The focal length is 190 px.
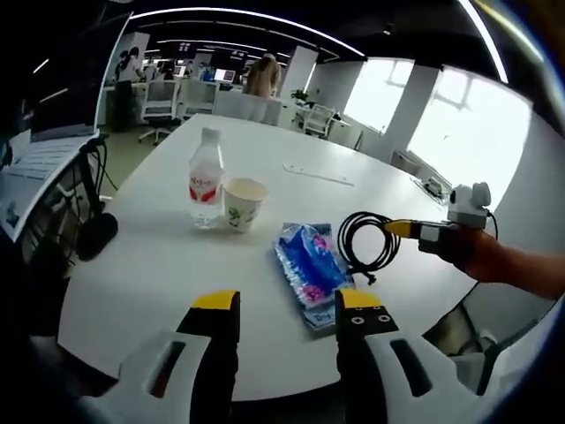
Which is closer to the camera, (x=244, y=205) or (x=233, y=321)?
(x=233, y=321)

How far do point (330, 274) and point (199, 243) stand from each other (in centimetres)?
21.5

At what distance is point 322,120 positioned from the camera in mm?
3228

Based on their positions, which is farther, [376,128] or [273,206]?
[376,128]

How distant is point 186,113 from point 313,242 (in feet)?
8.512

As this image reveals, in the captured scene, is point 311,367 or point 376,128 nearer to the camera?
point 311,367

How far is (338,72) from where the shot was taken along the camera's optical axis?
14.448 ft

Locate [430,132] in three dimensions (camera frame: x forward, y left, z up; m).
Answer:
(2.089, -2.208, 1.222)

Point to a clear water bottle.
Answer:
(206, 179)

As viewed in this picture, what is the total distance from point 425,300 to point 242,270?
0.424m

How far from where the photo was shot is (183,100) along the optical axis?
1.972m

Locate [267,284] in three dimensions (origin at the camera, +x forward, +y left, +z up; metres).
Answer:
(0.263, 0.032, -0.111)

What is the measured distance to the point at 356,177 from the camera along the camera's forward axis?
0.790m

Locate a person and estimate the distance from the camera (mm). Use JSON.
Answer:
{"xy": [261, 73], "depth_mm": 2127}

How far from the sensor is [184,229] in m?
0.288

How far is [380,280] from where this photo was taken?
34.0 cm

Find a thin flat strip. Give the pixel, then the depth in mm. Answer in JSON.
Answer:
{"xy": [314, 174], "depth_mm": 646}

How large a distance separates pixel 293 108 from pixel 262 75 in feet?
3.766

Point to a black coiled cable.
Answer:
(364, 242)

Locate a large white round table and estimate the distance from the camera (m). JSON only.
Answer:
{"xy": [159, 265], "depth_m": 0.219}

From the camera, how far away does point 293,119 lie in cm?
333.4

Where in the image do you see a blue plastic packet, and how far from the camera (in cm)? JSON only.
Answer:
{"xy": [308, 268], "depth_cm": 27.8}

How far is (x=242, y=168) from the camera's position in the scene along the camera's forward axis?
51.8 cm
